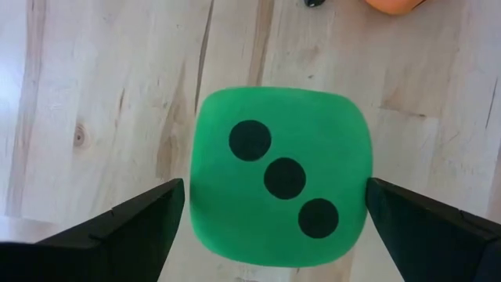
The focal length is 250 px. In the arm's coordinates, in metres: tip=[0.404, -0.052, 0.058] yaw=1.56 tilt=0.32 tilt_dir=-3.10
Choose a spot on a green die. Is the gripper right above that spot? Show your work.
Green die: at (280, 186)
Where the gripper would land: (276, 187)
Error right in the image ≈ 0.002 m
Error up in the image ≈ 0.001 m
Image right, in the arm's axes = (cos(yaw), sin(yaw)) = (cos(1.56), sin(1.56)) = (0.011, 1.000)
Image up, in the arm's axes = (-sin(yaw), cos(yaw)) = (-1.000, 0.011)
Move = error right * image right + error up * image up = 0.002 * (0.011, 1.000) + 0.001 * (-1.000, 0.011) = (-0.001, 0.002) m
New position = tip + move = (0.404, -0.052) + (-0.001, 0.002) = (0.403, -0.050) m
Distance to move = sqrt((-0.001)^2 + 0.002^2) = 0.002 m
Lined up (within 0.02 m)? 0.002 < 0.02, so yes
